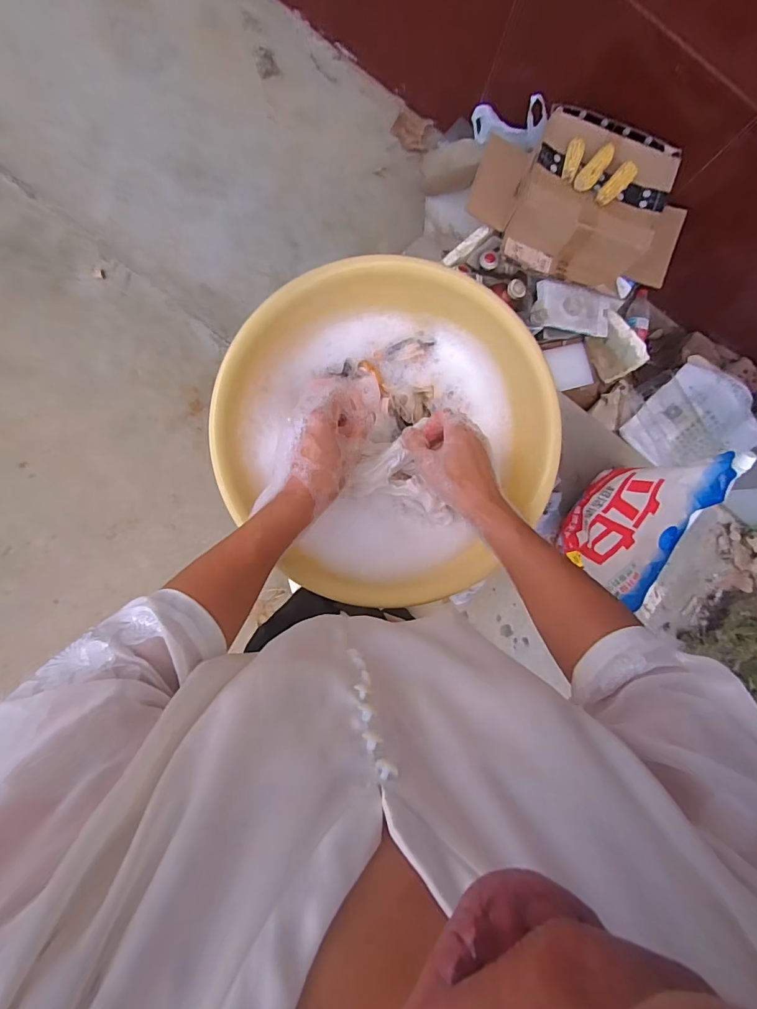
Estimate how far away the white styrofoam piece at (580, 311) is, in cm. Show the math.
Edges: (536, 286), (621, 305)
Real size ≈ 22.8 cm
Size in the image = sqrt((621 - 536)^2 + (305 - 286)^2) = 87 px
Focal length ≈ 460 px
Distance = focal length * real size / size in the image = 460 * 22.8 / 87 = 120.6 cm
